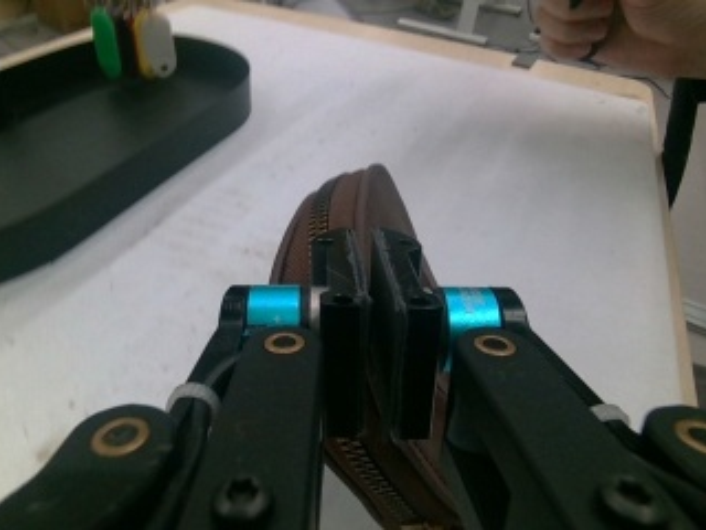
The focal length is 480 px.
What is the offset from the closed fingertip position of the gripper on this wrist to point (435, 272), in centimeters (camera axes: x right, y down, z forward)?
(4.0, -0.4, 13.6)

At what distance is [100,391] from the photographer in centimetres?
18.0

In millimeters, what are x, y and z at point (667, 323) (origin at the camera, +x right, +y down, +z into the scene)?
(152, 28, 241)

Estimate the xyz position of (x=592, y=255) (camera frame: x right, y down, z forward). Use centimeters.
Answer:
(13.3, -0.6, 27.5)

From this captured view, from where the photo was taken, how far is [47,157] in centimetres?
29.3

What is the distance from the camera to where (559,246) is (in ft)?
0.91

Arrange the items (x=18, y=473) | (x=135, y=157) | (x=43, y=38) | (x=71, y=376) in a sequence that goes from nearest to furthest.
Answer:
(x=18, y=473) < (x=71, y=376) < (x=135, y=157) < (x=43, y=38)

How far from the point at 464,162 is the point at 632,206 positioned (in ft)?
0.36

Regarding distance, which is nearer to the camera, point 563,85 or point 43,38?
point 563,85

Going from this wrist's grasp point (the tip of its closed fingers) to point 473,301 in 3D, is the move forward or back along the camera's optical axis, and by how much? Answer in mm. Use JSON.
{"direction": "back", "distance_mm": 24}

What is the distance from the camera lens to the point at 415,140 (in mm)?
353

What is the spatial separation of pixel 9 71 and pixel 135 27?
0.09 meters

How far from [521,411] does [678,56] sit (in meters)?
0.37

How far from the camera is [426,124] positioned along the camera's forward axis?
14.68 inches

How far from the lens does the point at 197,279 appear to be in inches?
9.01

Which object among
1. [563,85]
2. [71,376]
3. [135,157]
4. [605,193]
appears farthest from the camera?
[563,85]

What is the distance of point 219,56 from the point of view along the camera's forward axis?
0.38 metres

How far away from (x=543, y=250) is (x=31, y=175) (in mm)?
304

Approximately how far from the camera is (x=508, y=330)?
0.284 feet

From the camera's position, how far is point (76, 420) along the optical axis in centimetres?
17.0

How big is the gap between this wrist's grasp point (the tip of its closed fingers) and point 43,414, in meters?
0.14

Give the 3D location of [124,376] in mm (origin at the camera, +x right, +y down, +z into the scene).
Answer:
(-92, 45, 186)

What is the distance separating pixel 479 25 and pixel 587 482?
122.08 inches

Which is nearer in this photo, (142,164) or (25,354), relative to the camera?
(25,354)

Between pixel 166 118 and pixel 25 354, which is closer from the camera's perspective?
pixel 25 354

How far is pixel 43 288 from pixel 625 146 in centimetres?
40.4

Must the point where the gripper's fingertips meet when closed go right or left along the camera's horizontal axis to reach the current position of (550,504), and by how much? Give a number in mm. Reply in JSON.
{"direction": "right", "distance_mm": 18}
